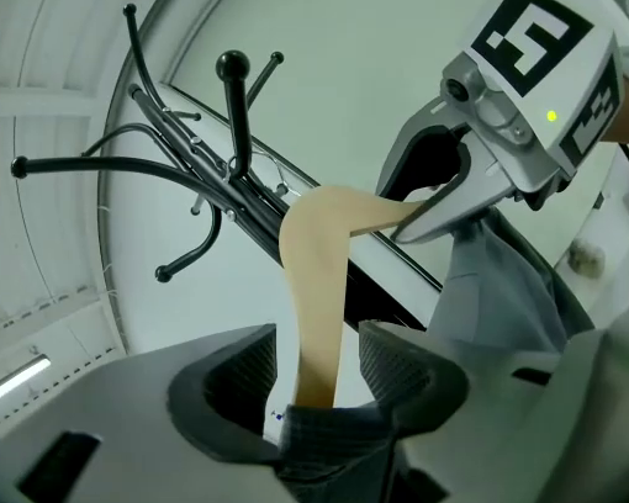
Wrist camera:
**Looking at this photo, what's the depth of the surface at <336, 247>? Use cm. Roughly is fine.**
11cm.

**What's the camera's distance to the surface at <280, 186>? Use cm. Roughly is fine.**
31cm.

**From this vantage point, how far off is the surface at <289, 69>? Use cm. Roughly is fine.**
51cm.

**The surface at <151, 201> is less than 50cm from camera, true?**
No.

**Depth to the surface at <470, 162>, please. Use cm. Roughly is fine.**
9cm.

**How far away does the surface at <326, 105> sit from the point where this was shot? Use cm. Roughly is fine.**
53cm.

**Estimate how far from the lens the surface at <387, 271> is. Use cm. Roughly is fine.**
57cm.

